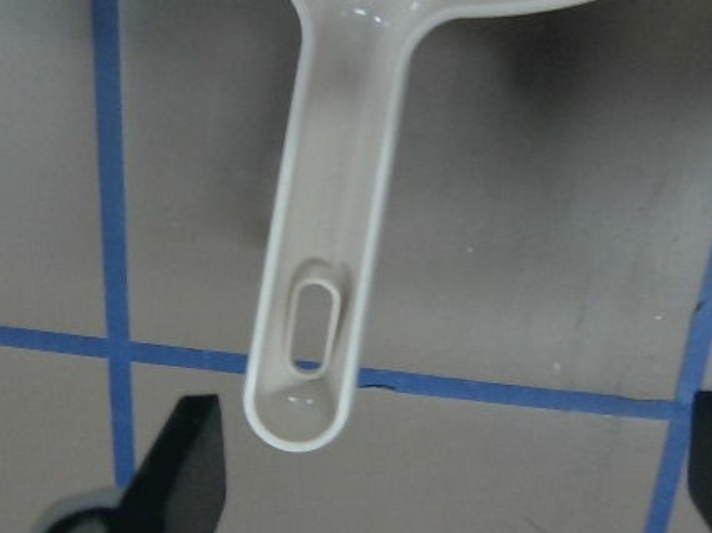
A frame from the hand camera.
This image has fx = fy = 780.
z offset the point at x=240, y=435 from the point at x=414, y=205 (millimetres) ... 49
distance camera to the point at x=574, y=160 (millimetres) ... 282
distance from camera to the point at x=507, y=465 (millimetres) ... 341
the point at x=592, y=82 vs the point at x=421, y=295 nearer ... point at x=592, y=82
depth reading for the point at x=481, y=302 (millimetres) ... 309
